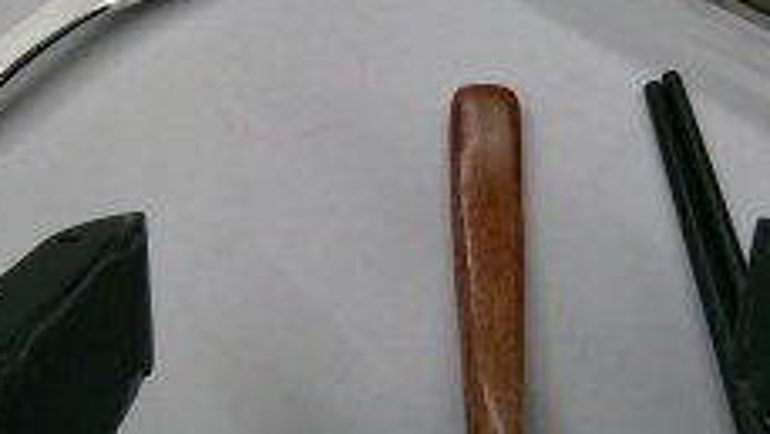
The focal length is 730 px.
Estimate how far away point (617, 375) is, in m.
0.130
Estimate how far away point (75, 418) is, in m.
0.068
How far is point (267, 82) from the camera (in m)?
0.188
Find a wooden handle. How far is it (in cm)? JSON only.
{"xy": [485, 166], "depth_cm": 15.5}
